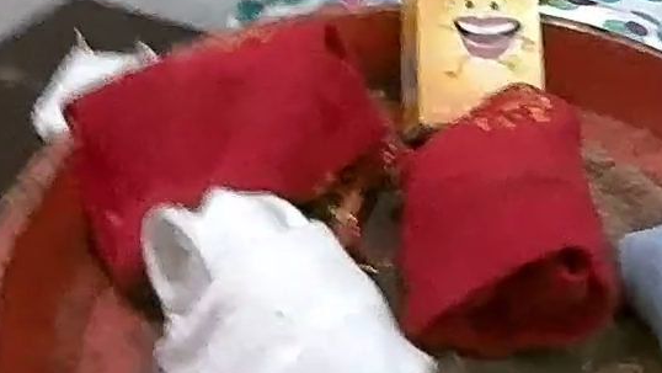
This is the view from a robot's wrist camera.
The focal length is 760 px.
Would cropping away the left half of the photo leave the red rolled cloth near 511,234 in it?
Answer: Yes.
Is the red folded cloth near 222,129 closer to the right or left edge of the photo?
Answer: Left.
